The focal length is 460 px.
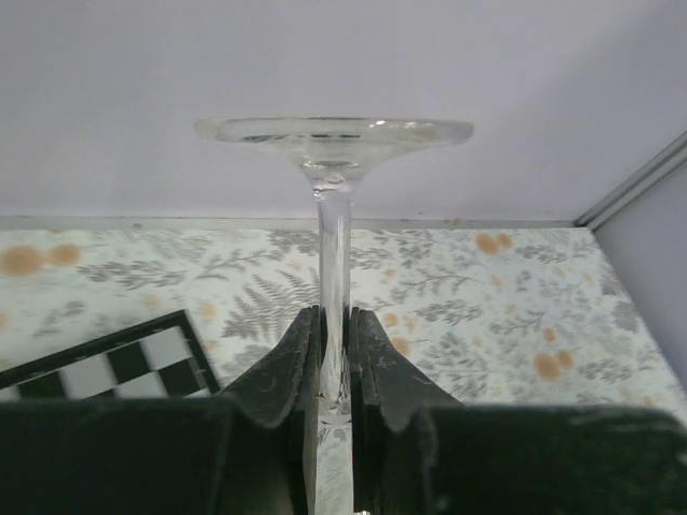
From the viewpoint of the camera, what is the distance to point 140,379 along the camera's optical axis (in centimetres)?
43.2

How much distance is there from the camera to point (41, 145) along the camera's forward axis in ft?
1.43

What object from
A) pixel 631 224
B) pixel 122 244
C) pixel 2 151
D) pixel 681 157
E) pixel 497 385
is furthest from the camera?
pixel 631 224

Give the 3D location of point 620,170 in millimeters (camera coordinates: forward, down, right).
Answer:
(732, -140, 446)

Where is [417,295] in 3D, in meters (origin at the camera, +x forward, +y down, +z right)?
(0.623, 0.052, 0.099)

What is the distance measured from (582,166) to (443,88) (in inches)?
12.93

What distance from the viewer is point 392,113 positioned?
1.665 feet

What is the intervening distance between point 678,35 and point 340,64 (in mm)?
387

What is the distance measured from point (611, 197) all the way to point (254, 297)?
0.64 m

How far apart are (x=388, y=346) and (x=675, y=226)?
31.89 inches

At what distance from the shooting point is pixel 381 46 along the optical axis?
1.413ft

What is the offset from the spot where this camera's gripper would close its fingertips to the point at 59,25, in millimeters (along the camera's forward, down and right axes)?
(199, -195, -213)

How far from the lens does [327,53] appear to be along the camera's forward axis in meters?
0.42

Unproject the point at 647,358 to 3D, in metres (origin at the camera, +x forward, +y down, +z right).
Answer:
(0.703, 0.157, 0.473)

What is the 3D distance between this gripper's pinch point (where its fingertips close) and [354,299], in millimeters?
438

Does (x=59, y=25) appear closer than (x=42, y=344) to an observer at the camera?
Yes

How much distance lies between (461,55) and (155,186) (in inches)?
13.97

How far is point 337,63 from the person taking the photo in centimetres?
43.6

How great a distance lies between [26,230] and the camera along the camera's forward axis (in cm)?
49.5

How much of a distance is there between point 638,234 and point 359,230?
0.50 meters

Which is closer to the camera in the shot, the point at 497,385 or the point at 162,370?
the point at 162,370

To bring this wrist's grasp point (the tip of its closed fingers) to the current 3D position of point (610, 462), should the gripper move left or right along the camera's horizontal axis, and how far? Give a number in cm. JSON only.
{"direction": "right", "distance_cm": 1.9}

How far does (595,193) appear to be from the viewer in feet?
2.55

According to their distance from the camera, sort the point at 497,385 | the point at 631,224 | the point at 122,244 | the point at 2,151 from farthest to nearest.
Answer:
the point at 631,224 > the point at 497,385 > the point at 122,244 > the point at 2,151

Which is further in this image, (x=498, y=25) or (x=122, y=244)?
(x=122, y=244)

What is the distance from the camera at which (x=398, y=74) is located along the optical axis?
0.46 m

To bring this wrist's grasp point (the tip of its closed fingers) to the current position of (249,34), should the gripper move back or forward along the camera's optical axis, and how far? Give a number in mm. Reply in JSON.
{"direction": "forward", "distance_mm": 242}
